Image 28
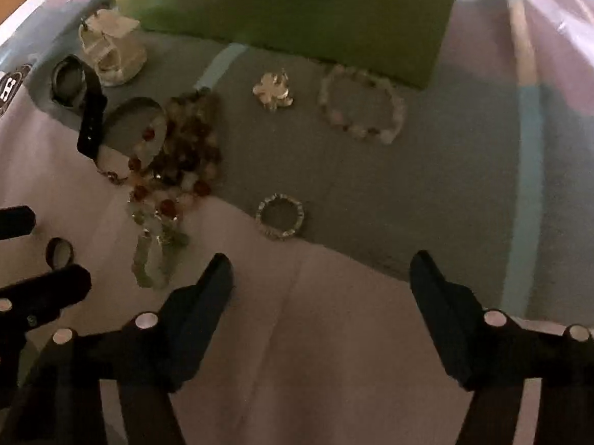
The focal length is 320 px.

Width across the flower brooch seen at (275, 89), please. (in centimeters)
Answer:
~2.0 cm
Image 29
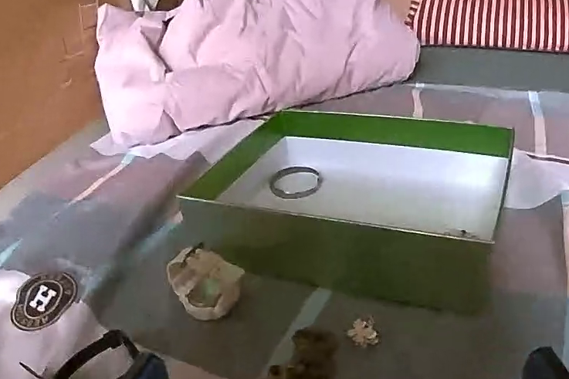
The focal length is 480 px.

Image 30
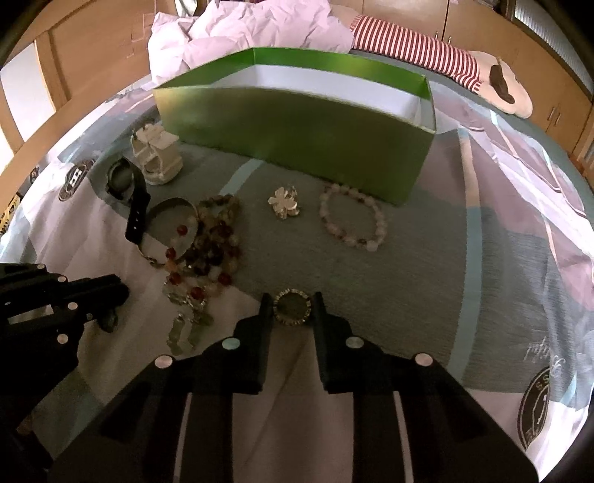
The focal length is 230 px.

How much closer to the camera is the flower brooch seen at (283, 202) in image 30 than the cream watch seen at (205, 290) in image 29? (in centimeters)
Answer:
21.3 cm
